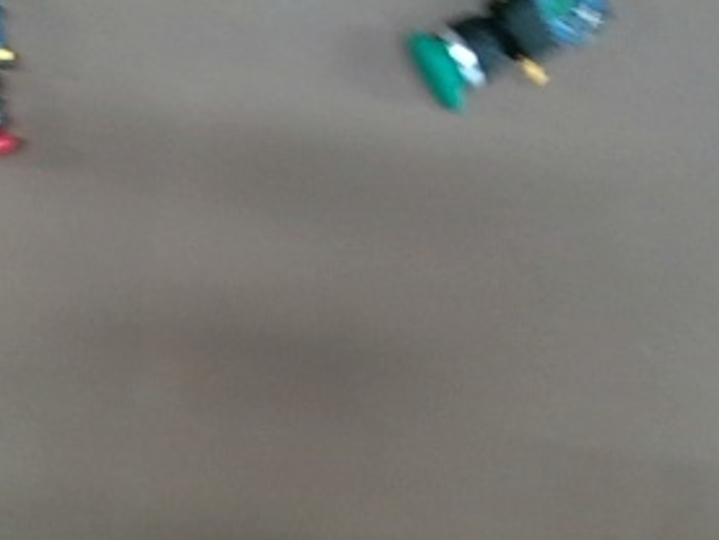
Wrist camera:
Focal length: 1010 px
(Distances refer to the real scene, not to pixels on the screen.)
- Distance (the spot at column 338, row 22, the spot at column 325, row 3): 0.01 meters
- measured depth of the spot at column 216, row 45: 0.44 meters
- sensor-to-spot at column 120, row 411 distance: 0.48 meters
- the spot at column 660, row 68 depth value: 0.46 meters
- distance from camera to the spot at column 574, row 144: 0.46 meters
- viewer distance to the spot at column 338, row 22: 0.44 meters
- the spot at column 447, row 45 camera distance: 0.42 meters
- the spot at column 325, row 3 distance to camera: 0.44 meters
